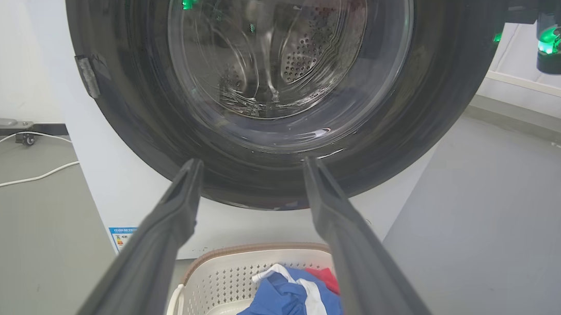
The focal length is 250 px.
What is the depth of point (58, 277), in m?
0.524
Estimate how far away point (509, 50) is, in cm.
136.9
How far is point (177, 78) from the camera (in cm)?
33.8
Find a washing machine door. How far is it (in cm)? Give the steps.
Pixel: (452, 98)
Edge pixels: (87, 89), (477, 89)
Size in pixels = 477 − 87 = 390 px
True size ≈ 47.9 cm
Distance = focal length × true size ÷ size in pixels = 250 × 47.9 ÷ 390 = 30.7 cm
